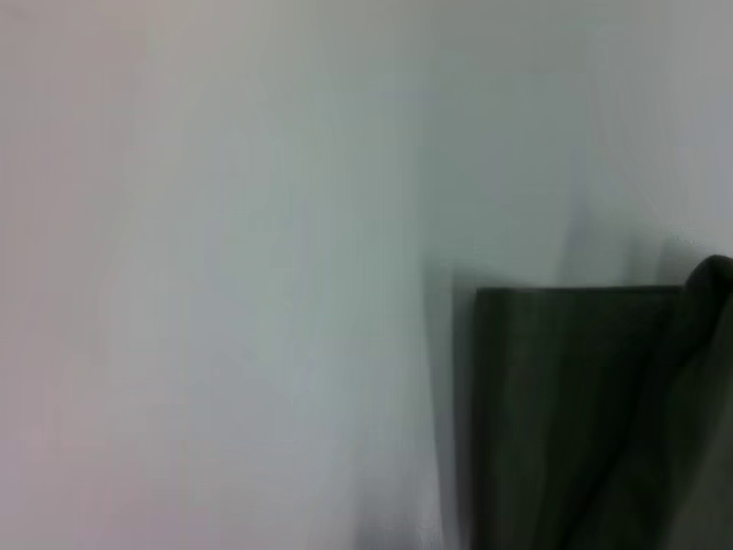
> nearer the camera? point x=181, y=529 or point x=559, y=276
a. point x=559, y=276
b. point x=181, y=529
b
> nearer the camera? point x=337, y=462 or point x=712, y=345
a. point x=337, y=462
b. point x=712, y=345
a
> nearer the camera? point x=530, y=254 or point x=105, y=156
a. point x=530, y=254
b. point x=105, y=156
b
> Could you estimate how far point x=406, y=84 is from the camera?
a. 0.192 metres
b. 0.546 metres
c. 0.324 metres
a
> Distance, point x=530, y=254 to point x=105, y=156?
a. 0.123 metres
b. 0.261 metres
a
